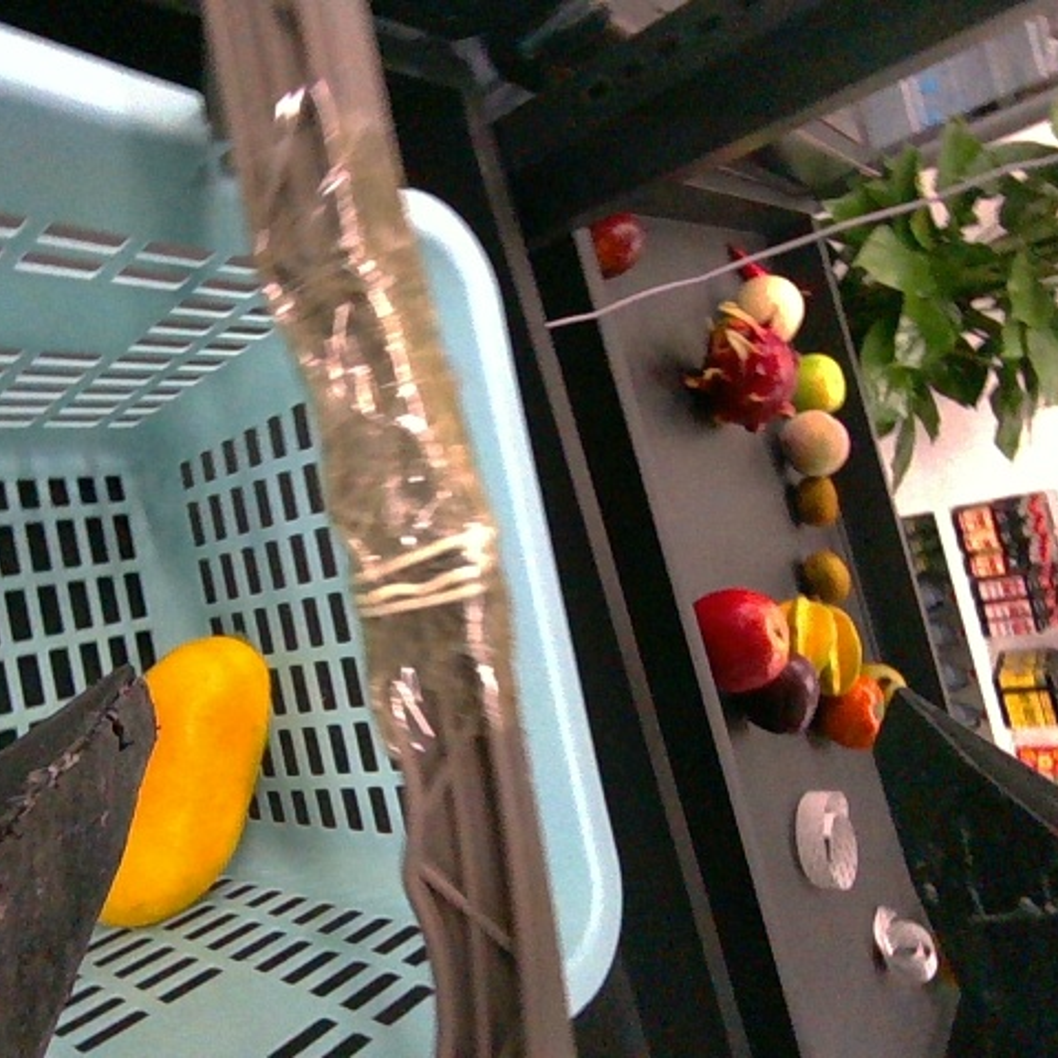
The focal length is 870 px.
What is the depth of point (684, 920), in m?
0.63
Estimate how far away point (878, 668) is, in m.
1.09
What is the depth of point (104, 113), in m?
0.20
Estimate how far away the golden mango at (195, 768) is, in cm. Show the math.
True size ≈ 11.5 cm
Endpoints: (167, 919), (221, 635)
Size in the image = √((221 - 167)² + (919 - 635)²) = 289 px
Depth = focal length · true size / size in the image = 870 · 11.5 / 289 = 34.6 cm
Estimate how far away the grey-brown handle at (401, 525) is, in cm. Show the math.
True size ≈ 1.6 cm
Endpoints: (343, 539), (487, 506)
Size in the image = √((487 - 343)² + (539 - 506)²) = 148 px
Depth = focal length · true size / size in the image = 870 · 1.6 / 148 = 9.4 cm
